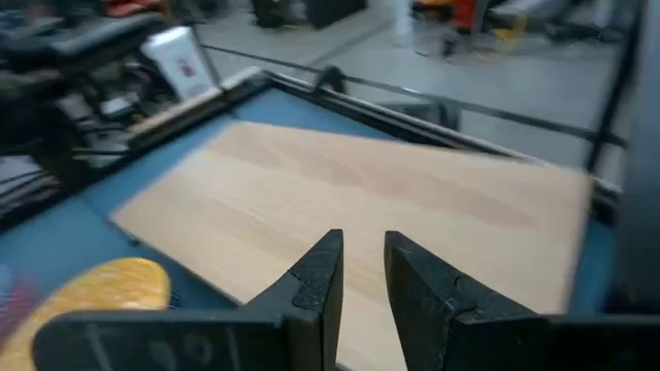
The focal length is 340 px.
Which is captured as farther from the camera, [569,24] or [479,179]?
[569,24]

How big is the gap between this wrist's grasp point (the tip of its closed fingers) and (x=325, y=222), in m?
0.171

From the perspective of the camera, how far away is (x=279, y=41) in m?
3.685

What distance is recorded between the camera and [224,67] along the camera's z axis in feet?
10.892

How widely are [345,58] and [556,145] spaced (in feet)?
6.227

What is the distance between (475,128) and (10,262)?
174.6 cm

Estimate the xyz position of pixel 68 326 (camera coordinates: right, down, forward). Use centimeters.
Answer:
(-2.8, 1.5, 3.5)

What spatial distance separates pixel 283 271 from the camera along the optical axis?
25.1cm

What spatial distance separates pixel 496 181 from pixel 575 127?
5.268ft

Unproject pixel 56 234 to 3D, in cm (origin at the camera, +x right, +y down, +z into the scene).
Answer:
(-38.5, 6.6, 45.8)

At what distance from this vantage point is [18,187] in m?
0.532

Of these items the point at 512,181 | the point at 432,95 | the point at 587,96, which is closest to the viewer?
the point at 512,181

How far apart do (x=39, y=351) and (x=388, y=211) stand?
0.807ft

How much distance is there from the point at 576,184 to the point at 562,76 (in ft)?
6.716

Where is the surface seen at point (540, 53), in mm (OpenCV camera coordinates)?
(1312, -853, 2114)

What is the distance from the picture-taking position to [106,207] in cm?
47.8

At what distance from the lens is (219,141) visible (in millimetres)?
439

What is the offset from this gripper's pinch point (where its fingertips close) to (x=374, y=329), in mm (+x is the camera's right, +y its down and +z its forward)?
(14, 67, 92)

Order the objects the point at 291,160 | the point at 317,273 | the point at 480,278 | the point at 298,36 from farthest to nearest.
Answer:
the point at 298,36 → the point at 291,160 → the point at 480,278 → the point at 317,273

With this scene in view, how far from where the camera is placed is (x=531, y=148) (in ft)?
4.857

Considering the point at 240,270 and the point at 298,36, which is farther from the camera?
the point at 298,36

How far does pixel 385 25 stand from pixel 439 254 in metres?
3.461

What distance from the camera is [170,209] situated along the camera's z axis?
347 mm

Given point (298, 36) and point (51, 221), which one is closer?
point (51, 221)

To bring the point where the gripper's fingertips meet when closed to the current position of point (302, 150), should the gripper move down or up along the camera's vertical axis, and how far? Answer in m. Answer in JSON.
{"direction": "up", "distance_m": 0.058}

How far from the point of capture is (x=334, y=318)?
0.085m

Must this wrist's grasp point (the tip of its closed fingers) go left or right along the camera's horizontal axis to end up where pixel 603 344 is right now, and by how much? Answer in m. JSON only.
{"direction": "right", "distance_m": 0.018}
